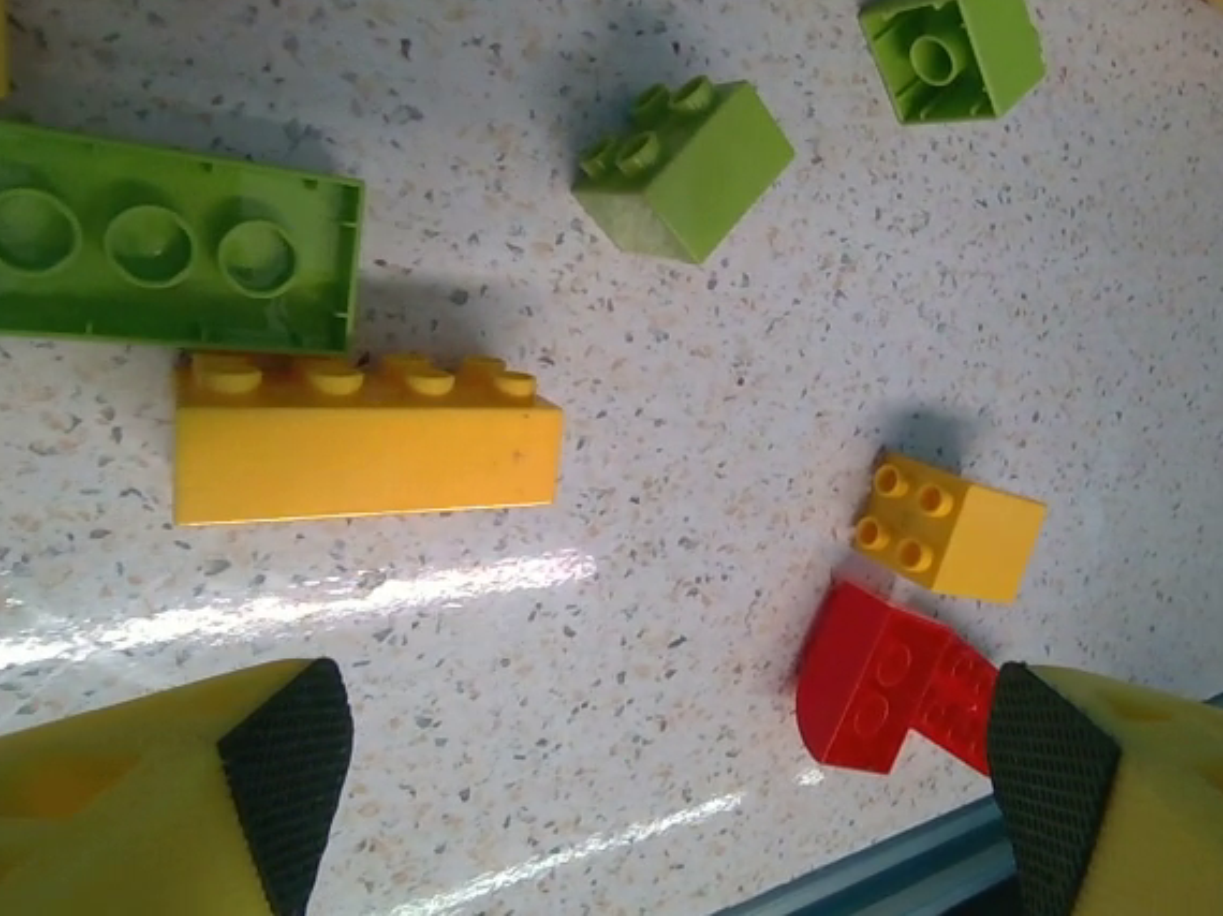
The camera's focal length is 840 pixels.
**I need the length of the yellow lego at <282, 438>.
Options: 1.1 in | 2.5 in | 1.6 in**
2.5 in

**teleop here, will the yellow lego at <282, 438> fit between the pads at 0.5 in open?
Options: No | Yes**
No

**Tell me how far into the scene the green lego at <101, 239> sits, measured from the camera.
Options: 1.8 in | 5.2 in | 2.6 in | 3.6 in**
5.2 in

